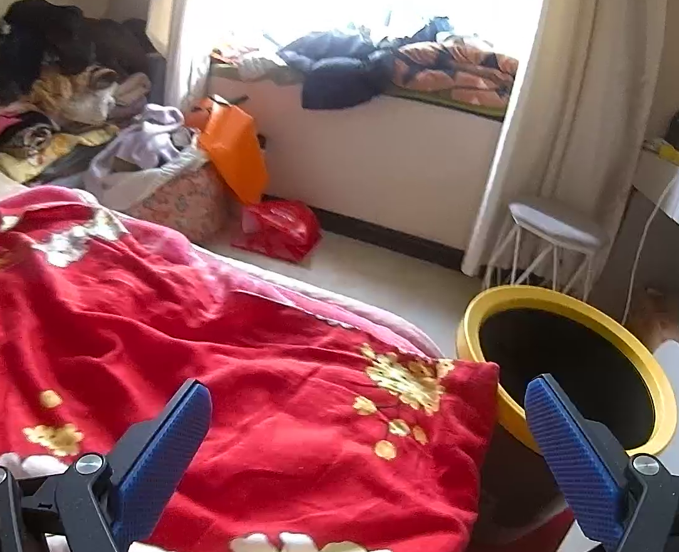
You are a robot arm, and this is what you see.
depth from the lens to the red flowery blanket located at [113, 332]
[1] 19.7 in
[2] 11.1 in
2
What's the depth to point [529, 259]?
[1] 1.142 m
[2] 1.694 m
1
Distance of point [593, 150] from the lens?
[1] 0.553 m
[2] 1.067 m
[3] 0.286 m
2
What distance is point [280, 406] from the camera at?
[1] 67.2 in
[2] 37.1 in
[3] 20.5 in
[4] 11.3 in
4
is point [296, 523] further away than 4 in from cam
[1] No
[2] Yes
2
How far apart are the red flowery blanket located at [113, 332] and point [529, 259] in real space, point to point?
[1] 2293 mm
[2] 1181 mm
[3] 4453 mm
2
